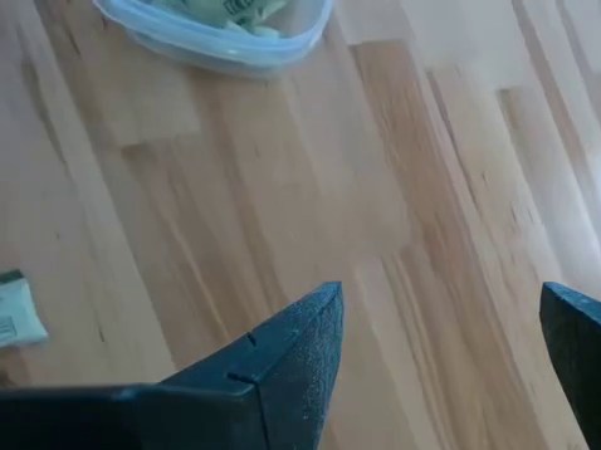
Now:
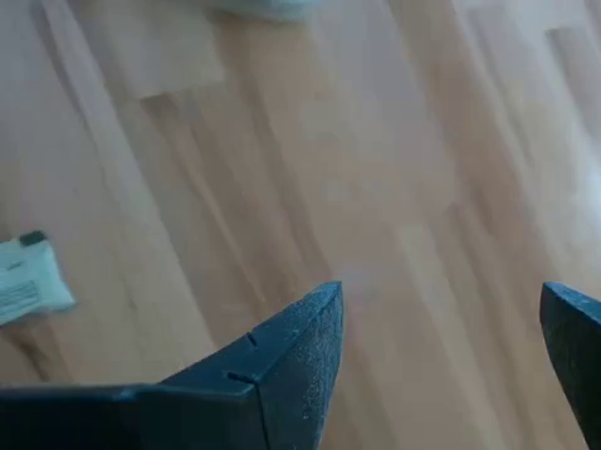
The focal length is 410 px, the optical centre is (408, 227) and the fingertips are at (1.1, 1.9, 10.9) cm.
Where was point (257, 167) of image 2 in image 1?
[226, 212]
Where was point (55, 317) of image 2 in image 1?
[28, 350]
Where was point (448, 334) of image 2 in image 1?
[395, 363]
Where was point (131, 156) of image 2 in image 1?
[109, 200]
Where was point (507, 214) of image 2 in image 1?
[453, 255]
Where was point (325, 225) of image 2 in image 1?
[286, 264]
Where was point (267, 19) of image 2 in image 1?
[241, 77]
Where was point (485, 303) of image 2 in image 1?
[430, 334]
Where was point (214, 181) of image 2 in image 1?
[186, 224]
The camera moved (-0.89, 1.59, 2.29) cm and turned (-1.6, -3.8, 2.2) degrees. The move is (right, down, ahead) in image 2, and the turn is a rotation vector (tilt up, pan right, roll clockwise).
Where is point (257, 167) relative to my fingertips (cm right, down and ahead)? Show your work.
In image 1: (226, 212)
Lens distortion: small
Without the rotation = (226, 212) rotated by (1.6, 3.8, -2.2) degrees = (257, 207)
Parallax in y = 207 − 167 = 40 px
Pixels from centre = 207 − 227 = -20 px
Depth = (focal length × move down − pixels from centre × move ahead) / parallax = (410 × 1.59 − (-20) × 2.29) / 40 = (651.9 − (-45.8)) / 40 = 697.7 / 40 = 17.4 cm
Right of the camera = (x − centre x) × depth / focal length = (257 − 408) × 17.4 / 410 = -6.4 cm
Down from the camera = (y − centre y) × depth / focal length = (167 − 227) × 17.4 / 410 = -2.5 cm
Offset = (right, down, depth) − fingertips = (-6.4, -2.5, 17.4) − (1.1, 1.9, 10.9) = (-7.5, -4.4, 6.5) cm
Between the fingers? no
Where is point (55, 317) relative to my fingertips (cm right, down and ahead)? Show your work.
In image 1: (28, 350)
Lens distortion: small
Without the rotation = (28, 350) rotated by (1.6, 3.8, -2.2) degrees = (83, 344)
Parallax in x = 83 − 55 = 28 px
Pixels from centre = 83 − 408 = -325 px
Depth = (focal length × move right − pixels from centre × move ahead) / parallax = (410 × (-0.89) − (-325) × 2.29) / 28 = (-364.9 − (-744.25)) / 28 = 379.35 / 28 = 13.5 cm
Right of the camera ≈ -11.8 cm
Down from the camera ≈ 3.0 cm
Offset = (right, down, depth) − fingertips = (-11.8, 3.0, 13.5) − (1.1, 1.9, 10.9) = (-12.9, 1.1, 2.6) cm
Between the fingers? no
